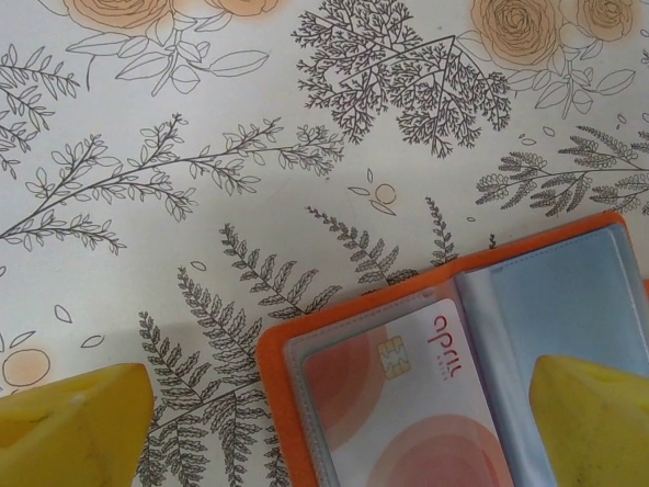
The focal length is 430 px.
Prompt: How far is the chip at <417, 400> displaced sideways from the gripper fingers?
Response: Estimate: 2.5 centimeters to the right.

Prompt: How far do you have to raise or lower the gripper, in its own frame, to point straight at the chip at <417, 400>?
Response: Looks like 3.8 centimeters down.

Prompt: what's the forward distance to the chip at <417, 400> from the fingertips along the tool axis
Response: Roughly 2.8 centimeters ahead of the tips.

